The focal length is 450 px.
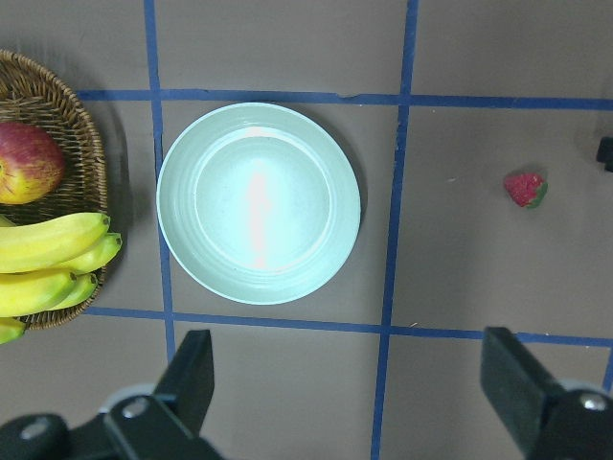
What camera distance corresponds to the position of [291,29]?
1.342 ft

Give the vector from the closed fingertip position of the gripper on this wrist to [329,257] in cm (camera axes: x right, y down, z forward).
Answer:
(0.4, -1.1, 28.5)

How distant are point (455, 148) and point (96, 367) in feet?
1.53

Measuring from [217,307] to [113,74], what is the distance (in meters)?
0.26

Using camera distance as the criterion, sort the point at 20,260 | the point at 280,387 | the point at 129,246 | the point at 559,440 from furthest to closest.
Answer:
the point at 280,387 → the point at 129,246 → the point at 20,260 → the point at 559,440

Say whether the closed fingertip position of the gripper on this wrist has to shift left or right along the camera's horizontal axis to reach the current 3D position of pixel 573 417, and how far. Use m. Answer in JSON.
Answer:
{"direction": "right", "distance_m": 0.043}

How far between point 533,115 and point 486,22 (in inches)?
3.71

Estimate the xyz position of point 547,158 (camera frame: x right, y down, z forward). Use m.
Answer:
(0.219, -0.066, 0.420)

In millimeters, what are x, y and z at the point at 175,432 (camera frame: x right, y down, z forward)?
(-27, 39, 87)

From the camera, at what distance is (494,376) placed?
13.4cm

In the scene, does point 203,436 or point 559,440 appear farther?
point 203,436

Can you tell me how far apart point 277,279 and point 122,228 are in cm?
17.4

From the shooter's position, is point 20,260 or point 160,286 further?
point 160,286

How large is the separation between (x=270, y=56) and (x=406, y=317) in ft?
0.97

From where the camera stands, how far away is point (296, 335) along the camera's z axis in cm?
48.9

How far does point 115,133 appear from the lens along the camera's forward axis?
0.45 meters

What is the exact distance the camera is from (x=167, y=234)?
0.44m

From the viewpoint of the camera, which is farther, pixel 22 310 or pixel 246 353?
pixel 246 353

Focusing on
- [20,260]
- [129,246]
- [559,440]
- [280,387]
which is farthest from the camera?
[280,387]

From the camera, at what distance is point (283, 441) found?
528 millimetres

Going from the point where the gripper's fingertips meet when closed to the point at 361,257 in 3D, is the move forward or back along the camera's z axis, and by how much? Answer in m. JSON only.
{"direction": "forward", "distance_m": 0.301}

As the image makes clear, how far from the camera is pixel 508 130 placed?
0.42 m

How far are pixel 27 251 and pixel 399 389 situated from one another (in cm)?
39.2

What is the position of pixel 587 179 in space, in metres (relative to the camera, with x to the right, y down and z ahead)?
(0.258, -0.047, 0.422)

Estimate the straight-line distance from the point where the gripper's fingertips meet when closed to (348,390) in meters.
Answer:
0.37

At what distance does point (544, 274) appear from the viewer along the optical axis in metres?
0.45

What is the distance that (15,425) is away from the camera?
9.3cm
